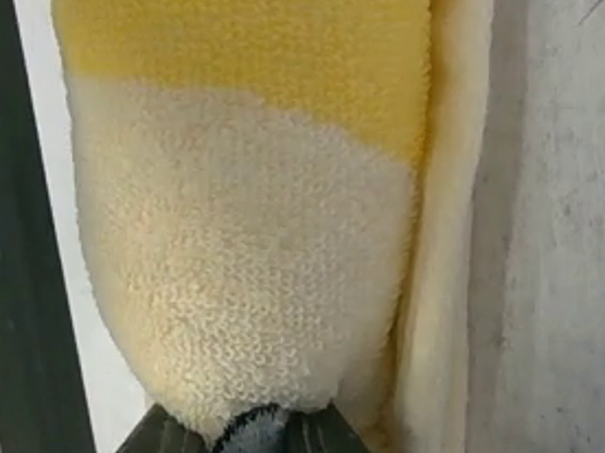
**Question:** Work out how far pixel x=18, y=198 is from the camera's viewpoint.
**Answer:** 0.317 meters

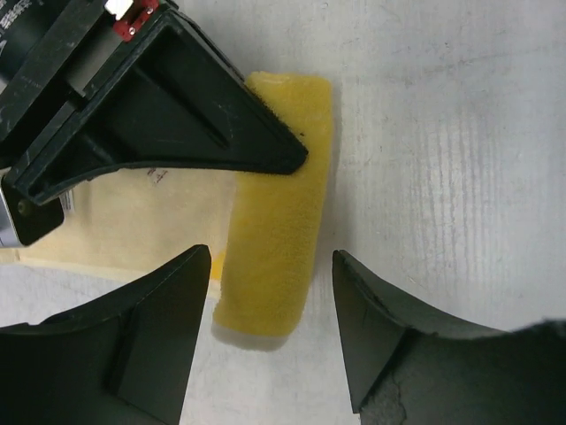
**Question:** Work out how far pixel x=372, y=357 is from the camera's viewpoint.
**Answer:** 0.082 meters

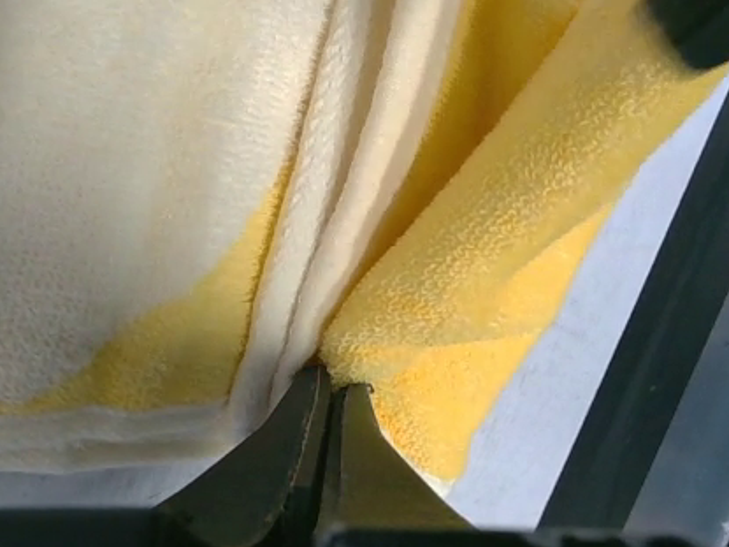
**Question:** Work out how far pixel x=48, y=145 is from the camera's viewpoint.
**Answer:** 0.104 meters

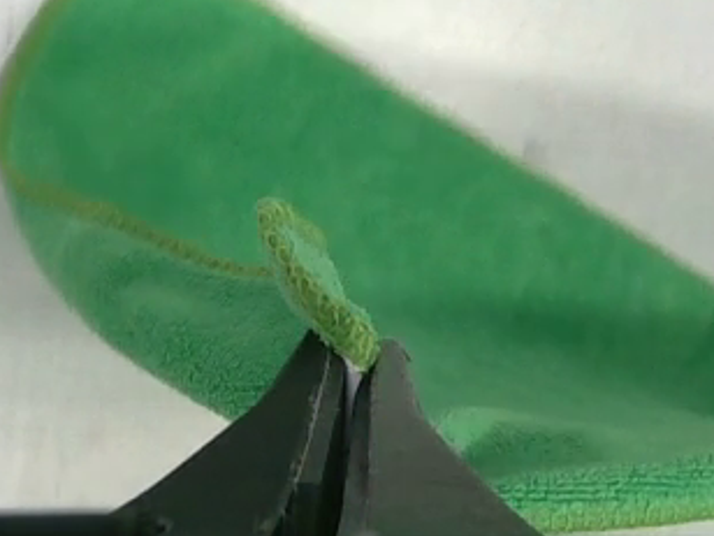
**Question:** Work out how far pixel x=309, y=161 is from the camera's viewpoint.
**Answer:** 0.341 meters

